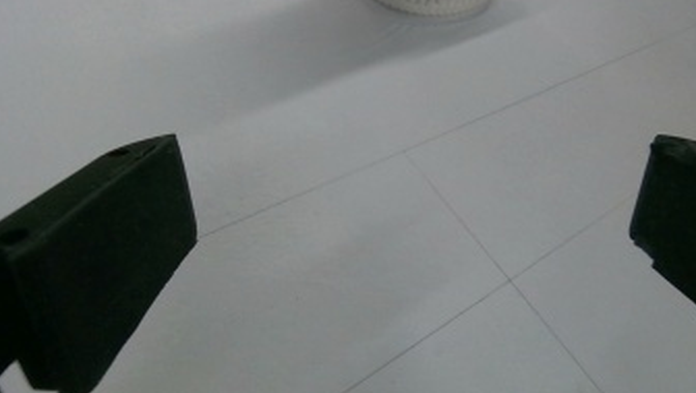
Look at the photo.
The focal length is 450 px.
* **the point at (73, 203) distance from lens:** 6.6 centimetres
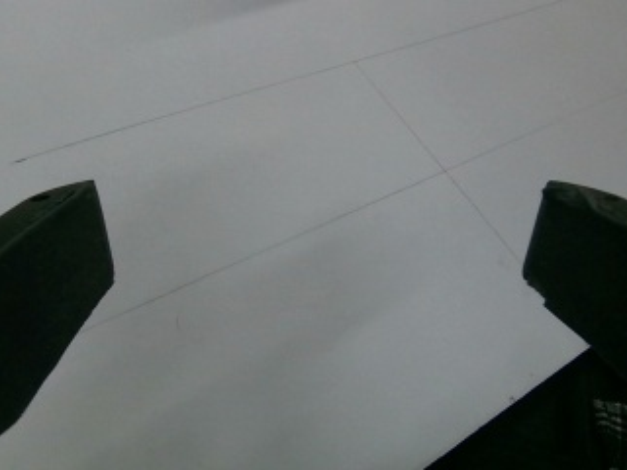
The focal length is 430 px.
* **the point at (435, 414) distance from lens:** 16.9 centimetres
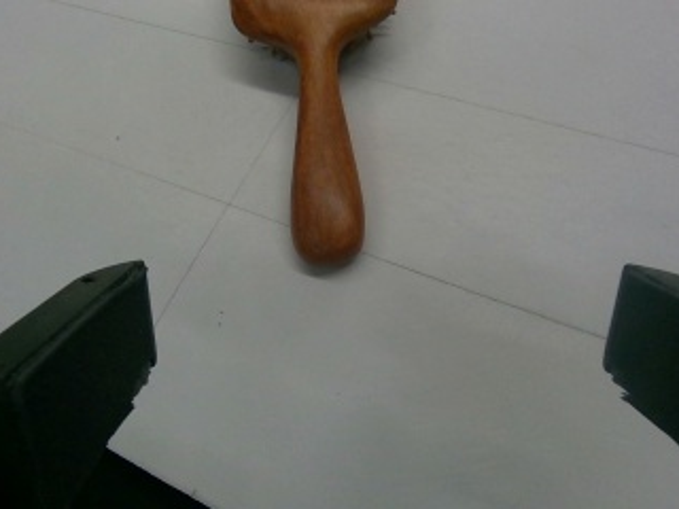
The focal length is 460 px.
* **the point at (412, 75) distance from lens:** 23.4 centimetres
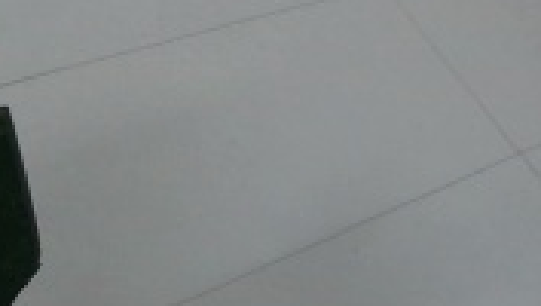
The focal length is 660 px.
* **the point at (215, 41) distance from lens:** 24.4 centimetres
